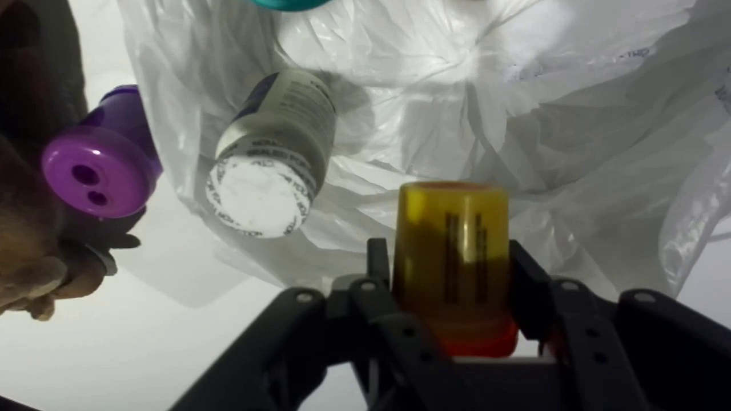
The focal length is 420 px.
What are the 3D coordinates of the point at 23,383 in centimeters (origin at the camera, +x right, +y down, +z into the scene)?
(-35.8, 18.3, 43.7)

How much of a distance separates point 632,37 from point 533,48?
4.3 cm

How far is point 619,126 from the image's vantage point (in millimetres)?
214

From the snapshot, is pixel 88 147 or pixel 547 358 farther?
pixel 88 147

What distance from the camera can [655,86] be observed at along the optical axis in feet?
0.657

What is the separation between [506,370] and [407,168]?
0.504ft

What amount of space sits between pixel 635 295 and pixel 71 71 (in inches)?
10.29

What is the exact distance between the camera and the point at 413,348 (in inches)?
3.60

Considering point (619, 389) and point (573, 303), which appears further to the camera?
point (573, 303)

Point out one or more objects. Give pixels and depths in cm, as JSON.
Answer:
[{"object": "red-lid tub", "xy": [451, 250], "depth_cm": 14.5}, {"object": "bottle", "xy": [279, 149], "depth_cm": 15.3}]

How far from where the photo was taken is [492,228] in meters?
0.147

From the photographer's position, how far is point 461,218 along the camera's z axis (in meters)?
0.146

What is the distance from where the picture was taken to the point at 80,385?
439mm

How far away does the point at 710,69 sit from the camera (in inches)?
7.60

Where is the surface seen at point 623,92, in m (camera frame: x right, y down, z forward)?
(0.124, -0.056, 0.204)

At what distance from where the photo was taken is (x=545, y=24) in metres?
0.187

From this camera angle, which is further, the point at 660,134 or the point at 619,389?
the point at 660,134

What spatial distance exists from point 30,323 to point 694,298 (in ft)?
1.826
